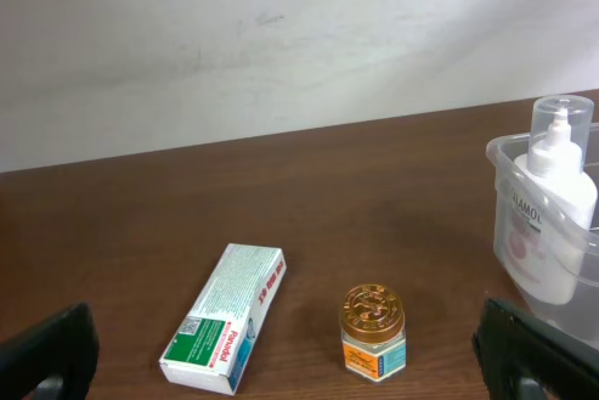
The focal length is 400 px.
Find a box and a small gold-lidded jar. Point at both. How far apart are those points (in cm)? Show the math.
Box: at (204, 359), depth ≈ 25.2 cm
Small gold-lidded jar: at (371, 309), depth ≈ 24.0 cm
Gap in the image plane ≈ 11.0 cm
Depth gap = 25.2 - 24.0 = 1.2 cm
Distance = √(gap in the image plane² + depth gap²) = √(11.0² + 1.2²) = 11.1 cm
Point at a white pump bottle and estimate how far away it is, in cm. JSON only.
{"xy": [544, 259], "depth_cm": 25.0}
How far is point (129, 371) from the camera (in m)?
0.29
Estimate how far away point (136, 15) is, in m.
0.55
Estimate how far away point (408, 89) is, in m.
0.59
